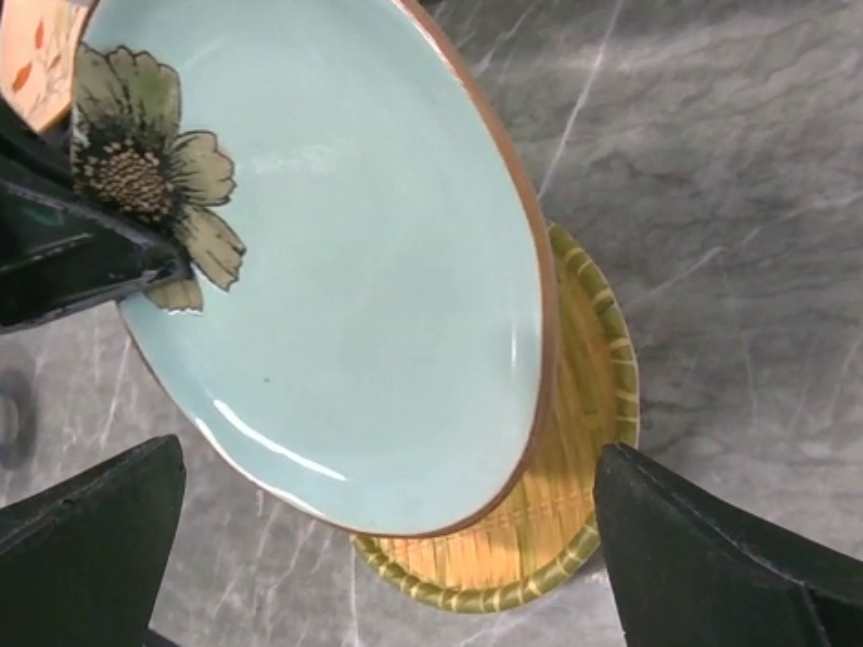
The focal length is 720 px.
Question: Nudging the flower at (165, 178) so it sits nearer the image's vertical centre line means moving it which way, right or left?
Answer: right

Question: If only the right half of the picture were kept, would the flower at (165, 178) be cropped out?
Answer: yes

